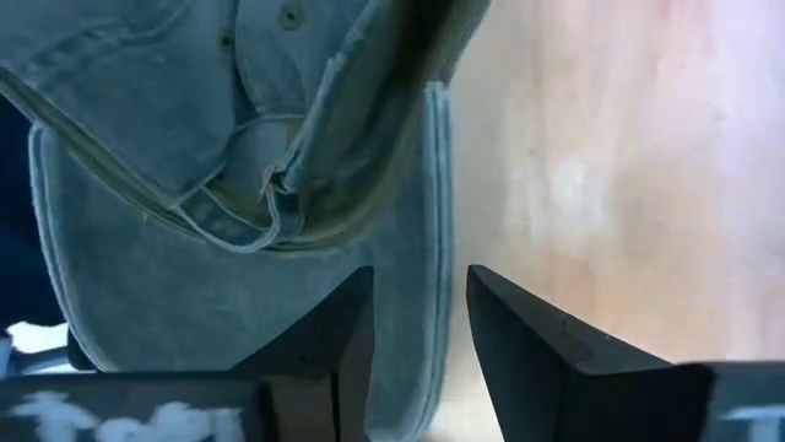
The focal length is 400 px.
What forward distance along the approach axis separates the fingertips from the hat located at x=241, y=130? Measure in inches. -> 3.3 inches.
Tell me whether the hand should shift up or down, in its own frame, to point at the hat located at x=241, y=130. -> Up.
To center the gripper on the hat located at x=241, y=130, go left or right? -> Left.
